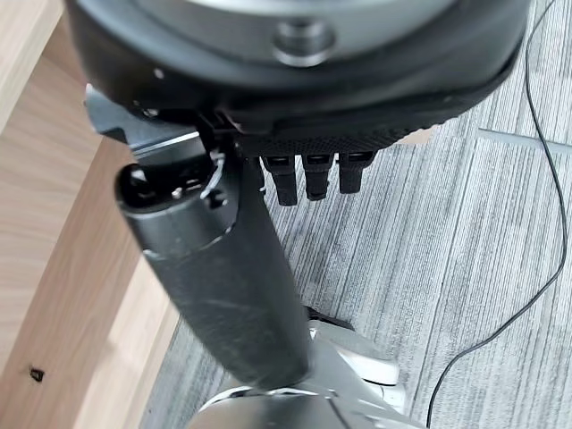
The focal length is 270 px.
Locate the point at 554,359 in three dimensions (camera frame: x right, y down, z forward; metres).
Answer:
(0.460, 0.232, 0.452)

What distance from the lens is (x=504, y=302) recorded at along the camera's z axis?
48.6 cm

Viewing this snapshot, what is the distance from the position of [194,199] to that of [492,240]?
0.610m

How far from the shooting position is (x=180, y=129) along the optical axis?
0.062 m

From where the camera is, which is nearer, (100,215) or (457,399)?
(457,399)

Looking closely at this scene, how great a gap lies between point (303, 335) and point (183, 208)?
0.250ft

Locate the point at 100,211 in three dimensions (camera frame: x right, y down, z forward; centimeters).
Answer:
(-40.0, -2.7, 59.0)

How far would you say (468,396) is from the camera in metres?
0.466

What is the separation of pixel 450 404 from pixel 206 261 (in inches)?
23.16

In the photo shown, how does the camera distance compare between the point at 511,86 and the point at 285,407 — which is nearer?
the point at 285,407

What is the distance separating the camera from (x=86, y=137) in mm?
585

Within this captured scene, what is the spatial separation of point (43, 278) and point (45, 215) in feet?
0.457

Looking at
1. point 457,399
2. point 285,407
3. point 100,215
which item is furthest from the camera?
point 100,215

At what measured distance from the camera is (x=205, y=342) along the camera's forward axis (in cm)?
8.9

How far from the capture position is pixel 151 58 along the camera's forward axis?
0.046 meters

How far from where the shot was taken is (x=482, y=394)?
0.463 meters

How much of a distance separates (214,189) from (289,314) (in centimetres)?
5.4

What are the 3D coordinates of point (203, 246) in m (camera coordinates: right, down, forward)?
(-0.021, 0.006, 0.070)

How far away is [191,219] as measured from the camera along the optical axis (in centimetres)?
6.6

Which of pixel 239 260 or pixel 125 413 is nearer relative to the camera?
pixel 239 260

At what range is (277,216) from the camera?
0.599 m

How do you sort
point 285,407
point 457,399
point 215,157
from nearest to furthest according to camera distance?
point 215,157 < point 285,407 < point 457,399

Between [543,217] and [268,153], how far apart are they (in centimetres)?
64.9
